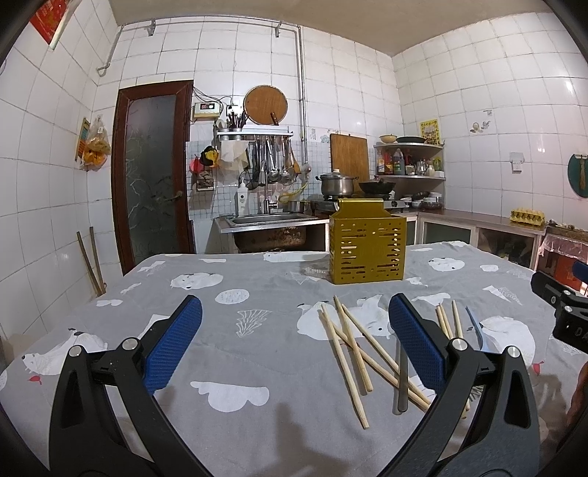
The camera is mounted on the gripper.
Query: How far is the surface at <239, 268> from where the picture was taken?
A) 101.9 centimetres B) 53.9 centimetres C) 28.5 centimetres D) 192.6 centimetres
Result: B) 53.9 centimetres
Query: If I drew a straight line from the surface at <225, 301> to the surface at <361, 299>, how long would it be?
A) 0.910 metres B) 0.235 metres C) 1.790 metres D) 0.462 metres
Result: B) 0.235 metres
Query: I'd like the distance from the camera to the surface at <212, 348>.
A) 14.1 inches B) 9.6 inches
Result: B) 9.6 inches
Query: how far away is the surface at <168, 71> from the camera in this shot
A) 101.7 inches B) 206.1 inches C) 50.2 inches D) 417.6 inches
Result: C) 50.2 inches
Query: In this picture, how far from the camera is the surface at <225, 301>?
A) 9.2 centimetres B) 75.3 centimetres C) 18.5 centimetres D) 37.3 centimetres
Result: D) 37.3 centimetres
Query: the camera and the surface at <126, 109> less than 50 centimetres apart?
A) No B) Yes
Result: A) No
